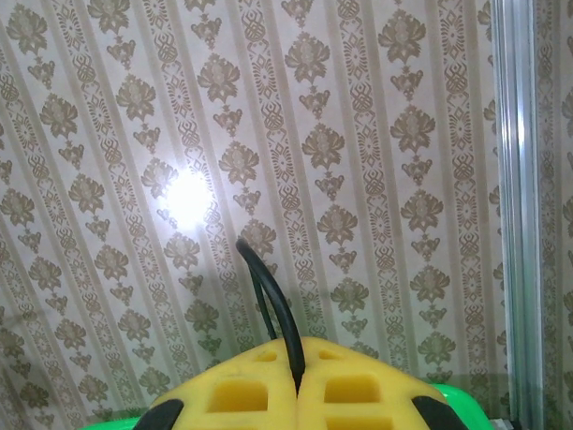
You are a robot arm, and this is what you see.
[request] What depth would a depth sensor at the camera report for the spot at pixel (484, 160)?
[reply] 22.3 inches
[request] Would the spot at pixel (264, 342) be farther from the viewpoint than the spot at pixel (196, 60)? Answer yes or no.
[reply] yes
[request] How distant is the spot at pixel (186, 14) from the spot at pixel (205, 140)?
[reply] 7.4 inches
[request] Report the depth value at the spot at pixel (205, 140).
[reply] 23.6 inches
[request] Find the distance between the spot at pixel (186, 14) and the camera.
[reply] 21.6 inches
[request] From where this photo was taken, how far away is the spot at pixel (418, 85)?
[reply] 21.5 inches
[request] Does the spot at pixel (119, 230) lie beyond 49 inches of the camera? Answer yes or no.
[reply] no
